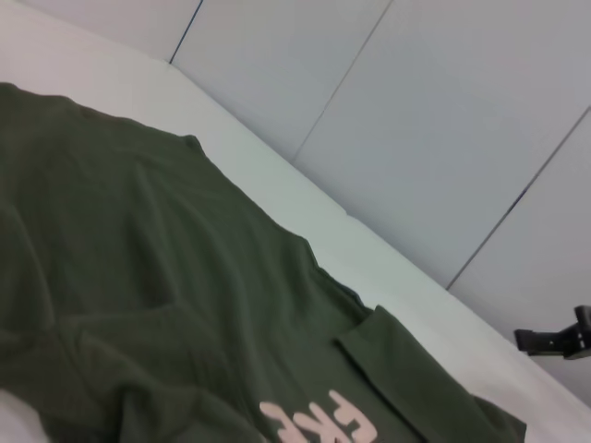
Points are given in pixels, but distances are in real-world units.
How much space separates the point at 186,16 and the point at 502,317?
2.890ft

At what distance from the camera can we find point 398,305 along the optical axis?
715mm

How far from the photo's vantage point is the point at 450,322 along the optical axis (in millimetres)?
778

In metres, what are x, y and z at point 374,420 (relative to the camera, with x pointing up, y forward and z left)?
(-0.151, 0.438, -0.066)

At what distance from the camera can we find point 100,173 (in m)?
0.546

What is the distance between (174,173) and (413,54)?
54.4 cm

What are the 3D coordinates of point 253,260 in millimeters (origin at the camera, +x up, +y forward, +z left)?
(-36, 571, 37)

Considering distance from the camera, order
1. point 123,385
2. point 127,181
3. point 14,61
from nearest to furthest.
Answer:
point 123,385, point 127,181, point 14,61

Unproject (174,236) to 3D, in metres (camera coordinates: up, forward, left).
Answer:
(-0.011, 0.517, 0.106)

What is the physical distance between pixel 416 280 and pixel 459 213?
15.5cm

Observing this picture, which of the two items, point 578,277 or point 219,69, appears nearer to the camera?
point 578,277

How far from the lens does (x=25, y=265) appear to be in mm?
341

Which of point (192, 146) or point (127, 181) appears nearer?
point (127, 181)

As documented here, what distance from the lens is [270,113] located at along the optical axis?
1.147 m

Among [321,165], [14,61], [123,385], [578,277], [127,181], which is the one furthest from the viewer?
[321,165]

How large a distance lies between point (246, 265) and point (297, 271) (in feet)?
0.224

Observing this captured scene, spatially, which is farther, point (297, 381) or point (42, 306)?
point (297, 381)

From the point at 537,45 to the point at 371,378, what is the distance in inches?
26.27

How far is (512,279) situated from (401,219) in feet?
0.686

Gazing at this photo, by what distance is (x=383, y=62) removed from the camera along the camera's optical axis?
1027 mm

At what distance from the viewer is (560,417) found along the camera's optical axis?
69.2 cm

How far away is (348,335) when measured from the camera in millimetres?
525

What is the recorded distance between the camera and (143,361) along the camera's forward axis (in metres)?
0.297
